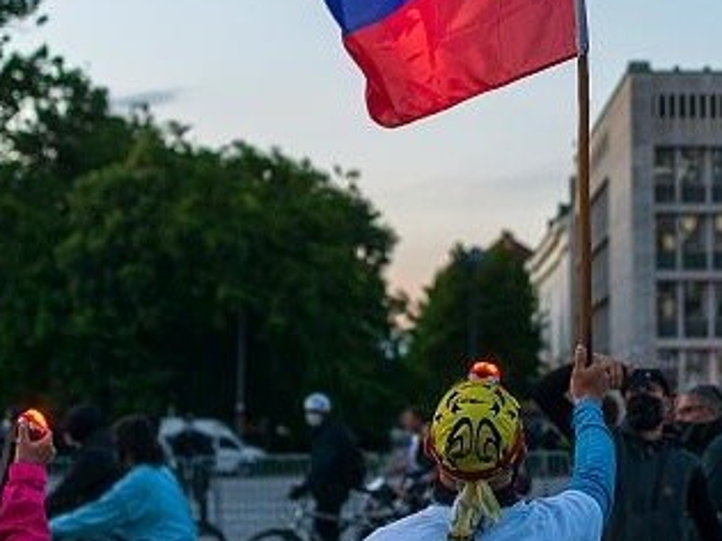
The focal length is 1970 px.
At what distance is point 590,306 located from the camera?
5558mm

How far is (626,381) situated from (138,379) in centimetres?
4997

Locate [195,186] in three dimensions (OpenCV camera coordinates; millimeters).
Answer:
(-4788, -2440, 57785)

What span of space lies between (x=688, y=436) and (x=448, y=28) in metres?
5.09

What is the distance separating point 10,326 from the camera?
55.7 metres

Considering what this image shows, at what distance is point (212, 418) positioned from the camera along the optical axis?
60398 millimetres

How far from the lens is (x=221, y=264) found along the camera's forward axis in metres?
57.9

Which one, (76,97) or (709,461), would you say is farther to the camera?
(76,97)

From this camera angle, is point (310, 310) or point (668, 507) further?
point (310, 310)

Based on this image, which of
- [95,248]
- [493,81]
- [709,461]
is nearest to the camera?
[493,81]

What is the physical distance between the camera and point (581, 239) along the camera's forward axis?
221 inches

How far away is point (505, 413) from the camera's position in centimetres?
465

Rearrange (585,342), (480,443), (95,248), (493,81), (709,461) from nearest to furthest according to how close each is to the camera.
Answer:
(480,443)
(585,342)
(493,81)
(709,461)
(95,248)

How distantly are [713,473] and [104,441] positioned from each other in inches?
173

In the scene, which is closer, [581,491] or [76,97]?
[581,491]

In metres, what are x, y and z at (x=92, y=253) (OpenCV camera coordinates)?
(-7.48, -0.49, 55.84)

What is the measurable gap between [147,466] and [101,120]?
50.2 meters

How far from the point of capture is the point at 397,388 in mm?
69588

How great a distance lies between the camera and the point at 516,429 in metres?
4.65

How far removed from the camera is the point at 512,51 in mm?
7343

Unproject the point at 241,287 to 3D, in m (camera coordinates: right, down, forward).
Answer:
(-3.46, 0.49, 57.95)

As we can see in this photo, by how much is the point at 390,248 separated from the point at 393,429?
24.0 ft

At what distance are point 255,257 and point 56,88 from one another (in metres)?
7.64
